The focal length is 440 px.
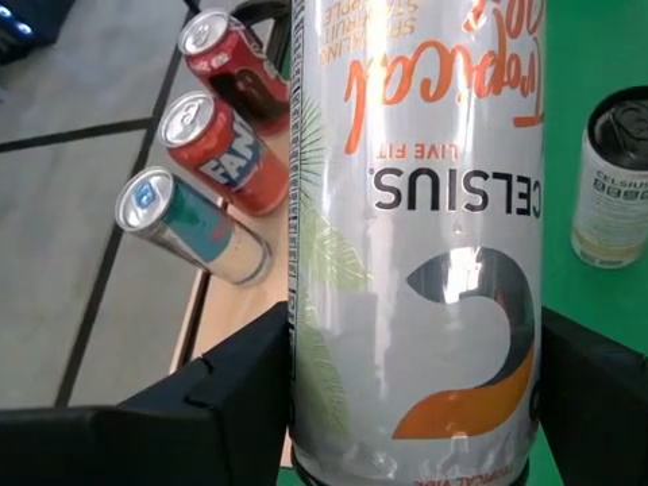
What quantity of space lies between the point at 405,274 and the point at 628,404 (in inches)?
1.55

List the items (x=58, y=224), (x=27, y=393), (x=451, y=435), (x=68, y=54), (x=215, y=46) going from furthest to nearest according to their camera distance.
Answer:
1. (x=68, y=54)
2. (x=58, y=224)
3. (x=27, y=393)
4. (x=215, y=46)
5. (x=451, y=435)

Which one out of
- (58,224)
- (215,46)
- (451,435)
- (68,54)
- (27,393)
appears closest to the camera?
(451,435)

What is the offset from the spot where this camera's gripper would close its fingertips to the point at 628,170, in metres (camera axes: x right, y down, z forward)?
(0.132, -0.057, 0.097)

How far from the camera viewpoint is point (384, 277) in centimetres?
7.4

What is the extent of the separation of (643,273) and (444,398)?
1.069 feet

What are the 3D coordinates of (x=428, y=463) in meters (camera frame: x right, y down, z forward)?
(0.018, 0.037, 0.072)

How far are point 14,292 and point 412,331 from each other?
252.7cm

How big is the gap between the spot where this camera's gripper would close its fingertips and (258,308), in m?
0.31

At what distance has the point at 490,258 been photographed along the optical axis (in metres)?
0.07

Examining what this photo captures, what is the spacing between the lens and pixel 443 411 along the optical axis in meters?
0.07

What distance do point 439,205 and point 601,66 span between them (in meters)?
0.44

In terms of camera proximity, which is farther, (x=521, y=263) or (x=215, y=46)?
(x=215, y=46)

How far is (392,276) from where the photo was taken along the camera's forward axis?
73 millimetres

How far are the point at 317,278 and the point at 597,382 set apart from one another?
0.05 meters

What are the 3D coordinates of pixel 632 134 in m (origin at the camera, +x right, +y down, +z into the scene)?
(0.158, -0.056, 0.208)

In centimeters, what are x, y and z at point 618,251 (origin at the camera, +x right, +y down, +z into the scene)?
(20.7, 0.6, 28.6)

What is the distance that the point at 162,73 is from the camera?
92.88 inches

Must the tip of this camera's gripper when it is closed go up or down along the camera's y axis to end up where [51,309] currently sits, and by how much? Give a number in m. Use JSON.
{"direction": "down", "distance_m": 0.265}

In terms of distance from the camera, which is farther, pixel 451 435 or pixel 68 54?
pixel 68 54

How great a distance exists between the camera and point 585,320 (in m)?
0.32

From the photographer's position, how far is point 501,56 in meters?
0.07

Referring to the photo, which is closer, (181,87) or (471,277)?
(471,277)

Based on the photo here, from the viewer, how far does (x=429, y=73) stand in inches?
2.87

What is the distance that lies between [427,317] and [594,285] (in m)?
0.32

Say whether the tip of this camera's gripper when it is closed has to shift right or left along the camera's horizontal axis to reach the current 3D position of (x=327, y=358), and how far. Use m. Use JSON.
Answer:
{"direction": "left", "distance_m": 0.021}

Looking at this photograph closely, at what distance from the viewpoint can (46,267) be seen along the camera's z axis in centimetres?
211.7
